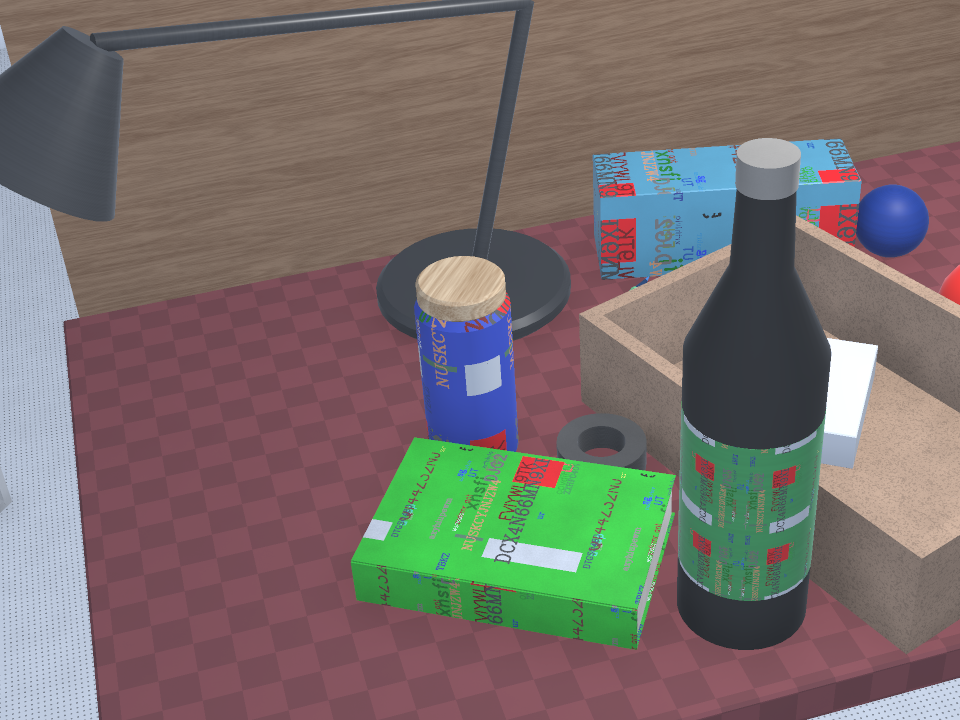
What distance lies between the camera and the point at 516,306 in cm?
111.0

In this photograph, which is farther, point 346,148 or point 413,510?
point 346,148

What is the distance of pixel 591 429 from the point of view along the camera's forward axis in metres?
0.989

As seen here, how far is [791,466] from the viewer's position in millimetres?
769

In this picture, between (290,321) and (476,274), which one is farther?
(290,321)

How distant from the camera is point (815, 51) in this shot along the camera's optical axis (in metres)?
1.546

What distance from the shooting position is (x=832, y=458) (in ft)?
3.156

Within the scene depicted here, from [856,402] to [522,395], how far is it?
0.232 metres

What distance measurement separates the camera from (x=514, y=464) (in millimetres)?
941

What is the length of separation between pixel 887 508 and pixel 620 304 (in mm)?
221

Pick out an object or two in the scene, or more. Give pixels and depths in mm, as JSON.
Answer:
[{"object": "jar", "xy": [467, 353], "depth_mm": 920}]

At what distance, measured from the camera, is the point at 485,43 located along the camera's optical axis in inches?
56.60

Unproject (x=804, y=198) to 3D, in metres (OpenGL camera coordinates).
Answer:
(0.247, 0.123, -1.124)

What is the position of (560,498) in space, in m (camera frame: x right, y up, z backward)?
(0.050, -0.086, -0.912)

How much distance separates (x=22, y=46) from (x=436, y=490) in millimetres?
654

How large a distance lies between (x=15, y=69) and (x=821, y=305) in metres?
0.579

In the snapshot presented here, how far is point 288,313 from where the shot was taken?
3.785 feet
